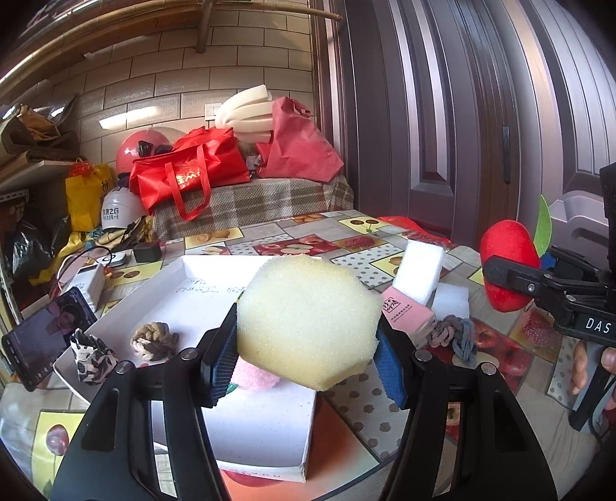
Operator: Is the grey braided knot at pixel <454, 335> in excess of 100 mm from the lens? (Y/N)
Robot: Y
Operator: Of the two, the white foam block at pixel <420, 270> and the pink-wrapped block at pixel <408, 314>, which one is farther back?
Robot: the white foam block
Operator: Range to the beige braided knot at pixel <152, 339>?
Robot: 213 mm
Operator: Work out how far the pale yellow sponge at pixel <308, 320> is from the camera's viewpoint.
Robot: 95 mm
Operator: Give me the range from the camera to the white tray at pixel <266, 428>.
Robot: 143 mm
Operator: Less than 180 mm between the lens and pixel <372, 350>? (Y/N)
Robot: Y
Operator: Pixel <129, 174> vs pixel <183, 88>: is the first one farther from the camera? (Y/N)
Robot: N
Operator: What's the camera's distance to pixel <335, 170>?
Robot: 803 mm
